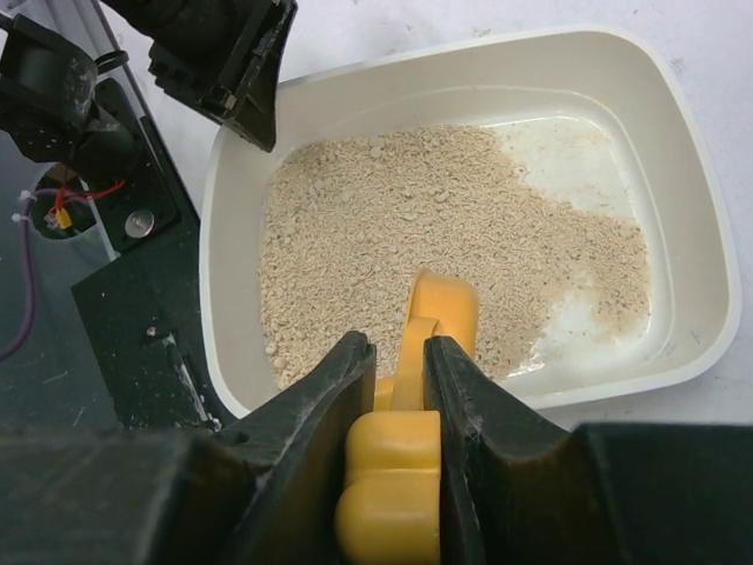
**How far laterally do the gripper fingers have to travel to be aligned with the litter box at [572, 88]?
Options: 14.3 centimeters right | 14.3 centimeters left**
14.3 centimeters right

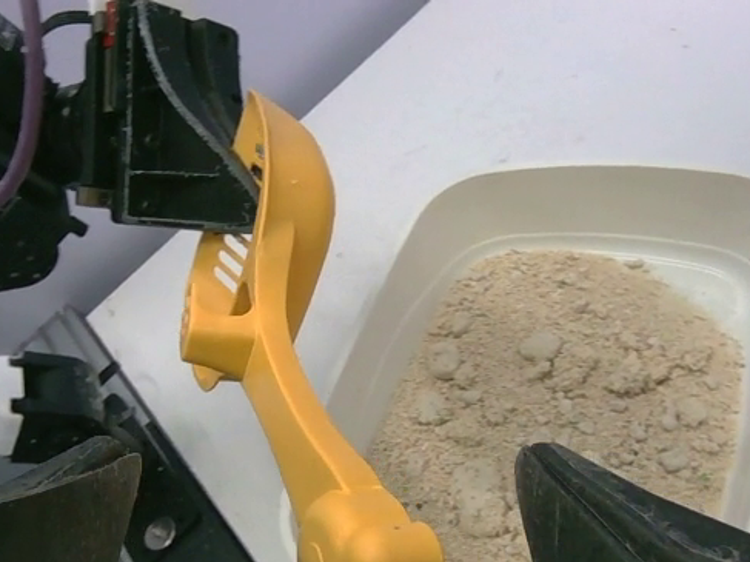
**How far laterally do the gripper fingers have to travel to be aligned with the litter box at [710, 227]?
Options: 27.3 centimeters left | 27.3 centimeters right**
27.3 centimeters right

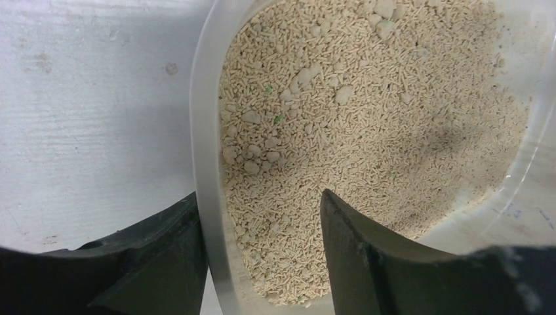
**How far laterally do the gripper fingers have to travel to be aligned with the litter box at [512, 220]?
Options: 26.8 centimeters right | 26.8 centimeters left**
26.8 centimeters right

